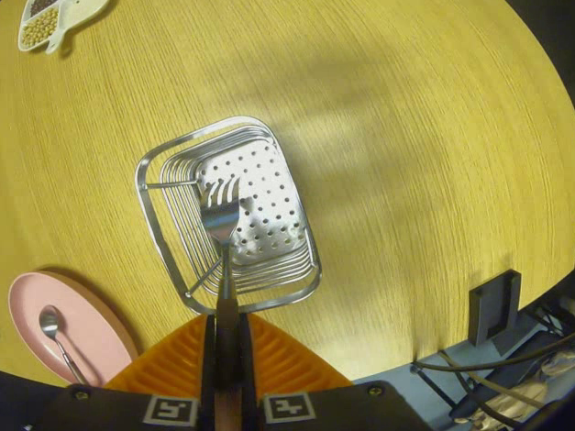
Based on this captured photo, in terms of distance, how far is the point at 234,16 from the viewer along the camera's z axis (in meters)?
0.219

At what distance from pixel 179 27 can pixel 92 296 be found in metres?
0.323

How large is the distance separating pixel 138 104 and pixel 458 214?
0.311m

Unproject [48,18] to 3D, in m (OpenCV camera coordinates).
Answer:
(-0.282, -0.287, 0.202)

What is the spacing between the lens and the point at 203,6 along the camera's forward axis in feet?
0.714

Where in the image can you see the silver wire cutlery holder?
(182, 171)

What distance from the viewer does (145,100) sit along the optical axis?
0.763 ft

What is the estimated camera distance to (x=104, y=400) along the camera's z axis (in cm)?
5.6

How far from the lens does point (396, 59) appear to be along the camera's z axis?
222 millimetres

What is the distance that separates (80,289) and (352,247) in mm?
265

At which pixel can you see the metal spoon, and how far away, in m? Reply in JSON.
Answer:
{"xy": [51, 329], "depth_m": 0.253}

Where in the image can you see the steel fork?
(221, 218)

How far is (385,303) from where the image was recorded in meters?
0.252

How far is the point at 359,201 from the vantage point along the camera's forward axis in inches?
9.46

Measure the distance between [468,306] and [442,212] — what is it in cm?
11.5

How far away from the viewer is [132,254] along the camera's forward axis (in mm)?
254

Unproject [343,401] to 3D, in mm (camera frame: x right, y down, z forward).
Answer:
(19, 60, 69)

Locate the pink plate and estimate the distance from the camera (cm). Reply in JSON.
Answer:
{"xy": [100, 336], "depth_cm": 26.5}
